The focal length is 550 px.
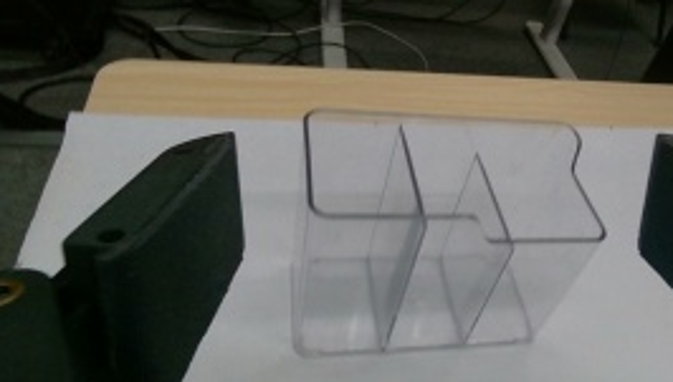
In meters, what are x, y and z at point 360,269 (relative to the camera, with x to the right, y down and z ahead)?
(0.010, 0.031, 0.221)

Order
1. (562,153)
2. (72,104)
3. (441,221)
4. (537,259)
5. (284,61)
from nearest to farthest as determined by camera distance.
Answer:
(441,221), (537,259), (562,153), (72,104), (284,61)

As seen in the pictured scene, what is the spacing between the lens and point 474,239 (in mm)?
212

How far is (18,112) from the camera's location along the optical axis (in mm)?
1202

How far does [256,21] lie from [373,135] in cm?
151.6

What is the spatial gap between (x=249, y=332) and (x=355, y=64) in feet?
4.456

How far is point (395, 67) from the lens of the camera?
5.185 feet

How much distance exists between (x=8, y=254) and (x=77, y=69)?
0.557 m

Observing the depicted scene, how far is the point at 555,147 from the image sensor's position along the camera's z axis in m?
0.255

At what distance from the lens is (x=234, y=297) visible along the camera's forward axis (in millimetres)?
288

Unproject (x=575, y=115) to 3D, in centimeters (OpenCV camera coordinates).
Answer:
(21.6, -6.8, 47.2)

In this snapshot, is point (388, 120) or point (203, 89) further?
point (203, 89)

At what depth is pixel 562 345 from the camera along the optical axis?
0.284 metres

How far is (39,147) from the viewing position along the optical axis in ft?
3.988

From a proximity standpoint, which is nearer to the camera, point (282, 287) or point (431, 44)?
point (282, 287)

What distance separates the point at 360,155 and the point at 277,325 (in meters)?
0.094

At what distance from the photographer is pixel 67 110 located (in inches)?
51.58

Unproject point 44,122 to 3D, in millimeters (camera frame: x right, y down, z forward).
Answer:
(-612, -147, 1238)

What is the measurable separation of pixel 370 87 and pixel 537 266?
0.890 ft

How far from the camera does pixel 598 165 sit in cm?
39.3

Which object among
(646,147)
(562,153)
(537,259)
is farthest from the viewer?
(646,147)

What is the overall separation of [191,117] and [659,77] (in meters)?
1.431

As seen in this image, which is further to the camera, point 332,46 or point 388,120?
point 332,46
